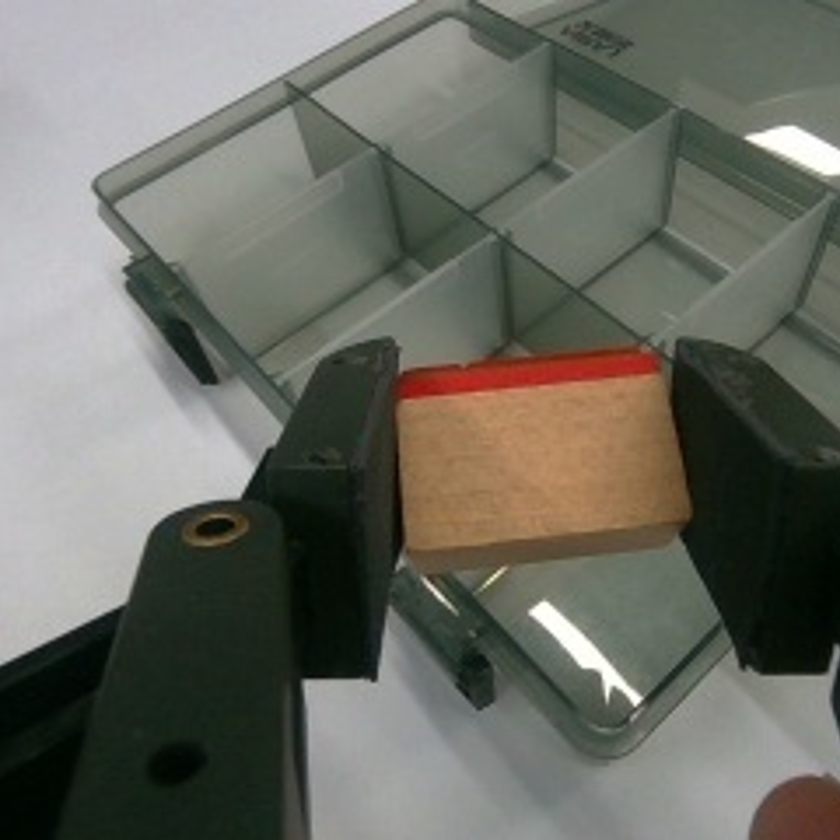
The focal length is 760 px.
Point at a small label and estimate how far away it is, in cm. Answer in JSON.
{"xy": [593, 36], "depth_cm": 27.1}
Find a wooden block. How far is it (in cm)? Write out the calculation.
Pixel: (540, 467)
Opposite edges: (529, 360), (551, 558)
Span in pixels = sqrt((551 - 529)**2 + (558 - 360)**2) = 199 px
Actual span ~ 2.6 cm
Distance = focal length * actual span / span in pixels = 760 * 2.6 / 199 = 9.9 cm
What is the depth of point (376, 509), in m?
0.08
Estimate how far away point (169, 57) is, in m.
0.31
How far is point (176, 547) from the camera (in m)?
0.07
